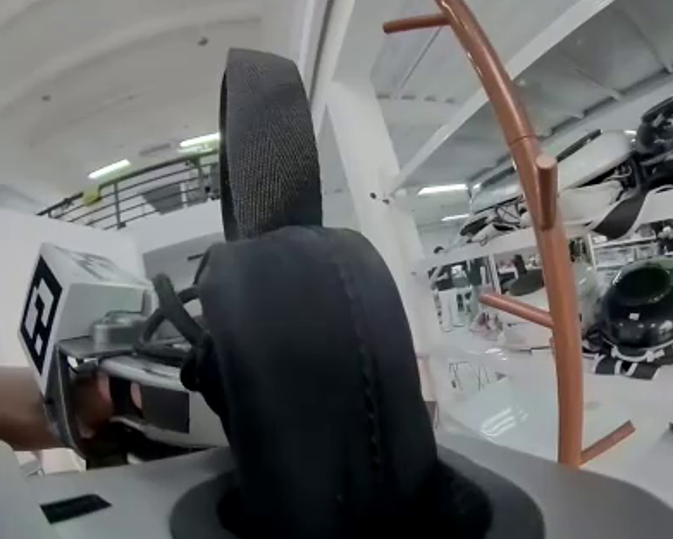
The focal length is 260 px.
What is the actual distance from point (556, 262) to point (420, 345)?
4.204 ft

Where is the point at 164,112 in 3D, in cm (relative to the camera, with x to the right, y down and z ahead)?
(-328.7, -301.9, 421.2)

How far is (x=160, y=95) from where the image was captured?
12.405 ft

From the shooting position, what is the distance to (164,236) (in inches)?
142.32

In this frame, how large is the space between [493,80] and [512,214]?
63.4cm

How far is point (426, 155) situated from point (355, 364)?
3.650ft

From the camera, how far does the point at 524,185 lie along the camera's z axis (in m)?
0.240

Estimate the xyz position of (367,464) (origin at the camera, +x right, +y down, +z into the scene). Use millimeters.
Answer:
(8, 52, 59)

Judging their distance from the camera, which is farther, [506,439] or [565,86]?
[506,439]

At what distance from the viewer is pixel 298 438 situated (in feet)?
0.192

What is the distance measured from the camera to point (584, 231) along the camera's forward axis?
1.388 ft

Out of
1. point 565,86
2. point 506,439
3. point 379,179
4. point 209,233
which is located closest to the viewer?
point 565,86

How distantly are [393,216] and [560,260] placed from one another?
1255 mm

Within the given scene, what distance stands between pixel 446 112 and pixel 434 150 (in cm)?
199.0

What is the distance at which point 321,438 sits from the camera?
0.059 m

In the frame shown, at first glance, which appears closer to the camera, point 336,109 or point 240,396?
point 240,396

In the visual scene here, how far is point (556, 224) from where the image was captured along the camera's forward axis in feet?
0.721

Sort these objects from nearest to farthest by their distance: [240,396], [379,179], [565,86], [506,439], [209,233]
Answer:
[240,396]
[565,86]
[506,439]
[379,179]
[209,233]

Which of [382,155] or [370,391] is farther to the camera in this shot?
[382,155]

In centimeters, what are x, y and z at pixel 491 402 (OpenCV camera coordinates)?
(91.9, 78.1, 127.7)

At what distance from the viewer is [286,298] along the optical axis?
67 millimetres

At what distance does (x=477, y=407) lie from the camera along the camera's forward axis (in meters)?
1.282

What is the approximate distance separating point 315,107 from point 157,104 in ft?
13.325
